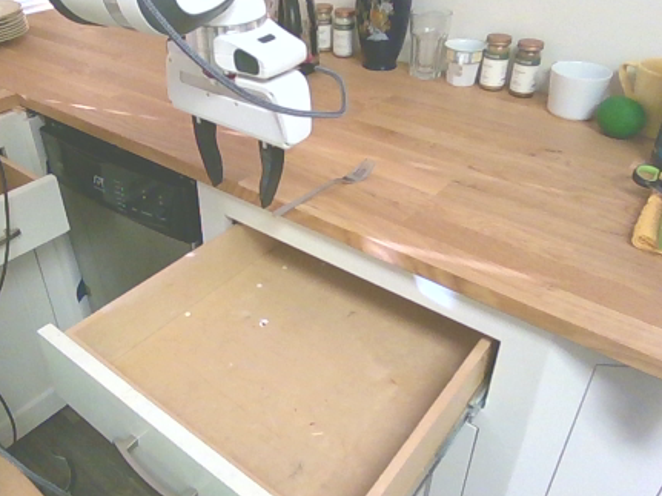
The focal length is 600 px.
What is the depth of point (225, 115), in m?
0.681
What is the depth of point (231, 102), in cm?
66.3
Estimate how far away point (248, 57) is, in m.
0.593
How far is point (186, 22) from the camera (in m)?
0.524
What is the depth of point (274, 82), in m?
0.598
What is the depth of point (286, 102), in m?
0.604
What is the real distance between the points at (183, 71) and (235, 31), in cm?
12.1
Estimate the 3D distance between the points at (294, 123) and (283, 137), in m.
0.021
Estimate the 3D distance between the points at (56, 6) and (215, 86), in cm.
18.1
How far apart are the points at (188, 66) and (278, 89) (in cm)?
14.2
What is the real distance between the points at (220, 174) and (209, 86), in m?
0.128
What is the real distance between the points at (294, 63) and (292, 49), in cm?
1.4
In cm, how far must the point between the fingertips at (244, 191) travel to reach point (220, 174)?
4.2
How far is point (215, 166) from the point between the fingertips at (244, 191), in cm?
4.8
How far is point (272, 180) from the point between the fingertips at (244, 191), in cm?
6.4
